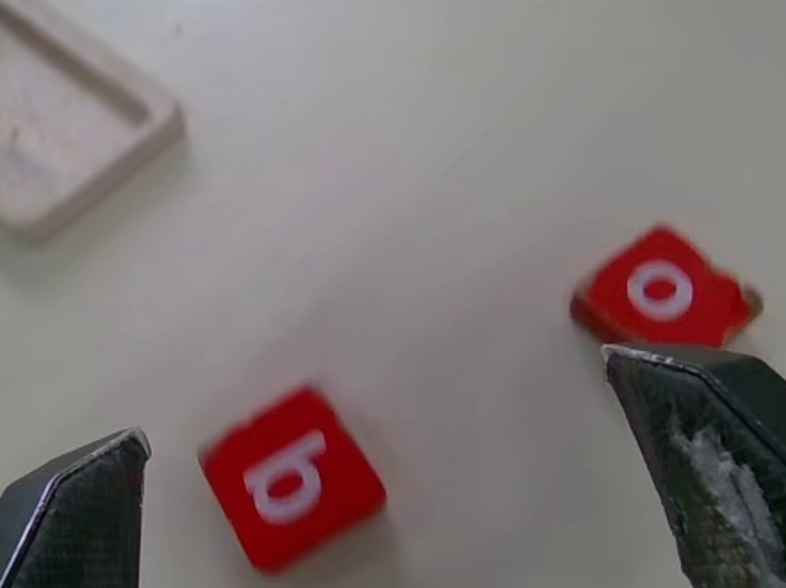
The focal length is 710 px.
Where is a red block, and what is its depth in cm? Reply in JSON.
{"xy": [293, 481], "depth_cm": 14.3}
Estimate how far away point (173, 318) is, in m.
0.170
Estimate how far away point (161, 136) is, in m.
0.196
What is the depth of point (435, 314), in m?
0.170
